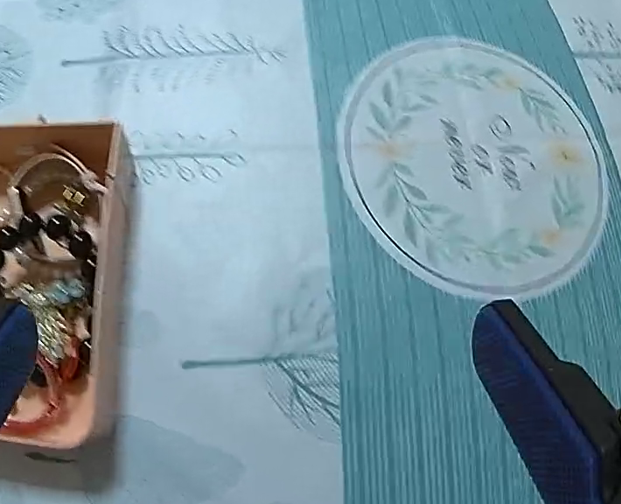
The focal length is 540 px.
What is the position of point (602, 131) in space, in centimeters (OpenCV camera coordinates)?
(23.3, -8.4, 37.4)

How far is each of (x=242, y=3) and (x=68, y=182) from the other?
0.193 m

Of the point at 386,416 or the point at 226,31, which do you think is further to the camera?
the point at 226,31

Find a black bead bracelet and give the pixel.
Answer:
(25,241)

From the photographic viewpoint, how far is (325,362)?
295 millimetres

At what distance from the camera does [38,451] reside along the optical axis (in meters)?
0.258

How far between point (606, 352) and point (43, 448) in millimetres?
343

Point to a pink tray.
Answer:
(113, 227)

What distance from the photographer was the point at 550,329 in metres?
0.315

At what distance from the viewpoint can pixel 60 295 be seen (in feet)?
0.919

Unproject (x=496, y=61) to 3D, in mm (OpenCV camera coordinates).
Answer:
(149, -142, 385)

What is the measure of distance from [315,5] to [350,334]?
250 millimetres

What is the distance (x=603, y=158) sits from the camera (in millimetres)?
364

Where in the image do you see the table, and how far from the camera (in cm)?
(235,52), 36.1 cm

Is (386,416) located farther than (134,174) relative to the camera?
No

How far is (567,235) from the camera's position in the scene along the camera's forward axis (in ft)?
1.110

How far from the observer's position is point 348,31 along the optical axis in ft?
1.241

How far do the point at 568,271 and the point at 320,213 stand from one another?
0.558 ft

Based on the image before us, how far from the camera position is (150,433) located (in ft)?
0.888
